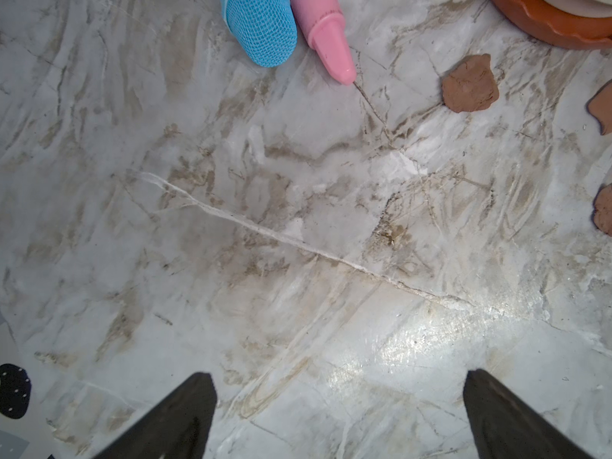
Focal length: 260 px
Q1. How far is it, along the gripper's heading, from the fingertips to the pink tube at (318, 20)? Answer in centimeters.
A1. 16.6 cm

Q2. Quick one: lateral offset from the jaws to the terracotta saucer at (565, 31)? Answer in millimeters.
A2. right: 167 mm

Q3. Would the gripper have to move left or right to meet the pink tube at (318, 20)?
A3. left

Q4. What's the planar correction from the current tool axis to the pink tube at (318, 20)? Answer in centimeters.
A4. left: 1.5 cm and up: 13.5 cm

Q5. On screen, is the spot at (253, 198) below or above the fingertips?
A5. above

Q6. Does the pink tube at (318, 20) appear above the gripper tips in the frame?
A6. yes

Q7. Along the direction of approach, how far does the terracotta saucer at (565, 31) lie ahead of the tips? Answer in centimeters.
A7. 17.4 cm

